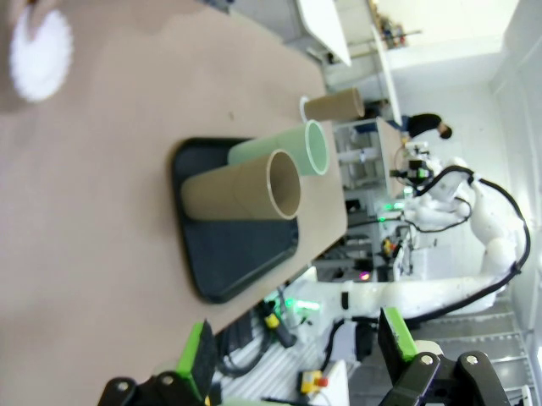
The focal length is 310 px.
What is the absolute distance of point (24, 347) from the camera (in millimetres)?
215

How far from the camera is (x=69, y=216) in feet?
0.944

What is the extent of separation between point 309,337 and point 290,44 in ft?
3.977

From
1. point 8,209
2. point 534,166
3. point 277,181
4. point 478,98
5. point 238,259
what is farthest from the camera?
point 478,98

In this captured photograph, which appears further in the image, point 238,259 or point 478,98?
point 478,98

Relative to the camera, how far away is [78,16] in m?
0.285

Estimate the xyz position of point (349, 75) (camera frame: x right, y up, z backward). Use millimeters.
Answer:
(943, 1616, -3460)

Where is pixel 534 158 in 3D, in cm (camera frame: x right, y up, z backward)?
(333.9, 63.0, -285.7)

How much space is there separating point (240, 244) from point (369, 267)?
6.812 ft

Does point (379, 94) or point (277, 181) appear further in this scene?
point (379, 94)

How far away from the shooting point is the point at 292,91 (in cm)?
80.0

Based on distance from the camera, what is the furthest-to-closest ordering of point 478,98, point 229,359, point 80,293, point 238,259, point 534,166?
point 478,98
point 534,166
point 229,359
point 238,259
point 80,293

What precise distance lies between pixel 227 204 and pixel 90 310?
213mm

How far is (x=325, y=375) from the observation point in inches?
41.14

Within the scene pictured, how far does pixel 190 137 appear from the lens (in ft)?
1.481

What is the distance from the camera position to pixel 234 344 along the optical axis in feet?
2.285

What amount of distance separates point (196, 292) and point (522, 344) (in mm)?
4674

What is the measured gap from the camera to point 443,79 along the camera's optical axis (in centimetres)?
362.2

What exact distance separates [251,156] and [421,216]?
199.3 centimetres

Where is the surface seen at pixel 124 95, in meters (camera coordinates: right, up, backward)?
(-0.195, 0.149, -0.357)

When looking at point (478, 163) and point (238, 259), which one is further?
point (478, 163)

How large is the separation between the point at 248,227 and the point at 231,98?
0.247m

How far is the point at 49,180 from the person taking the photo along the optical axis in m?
0.268
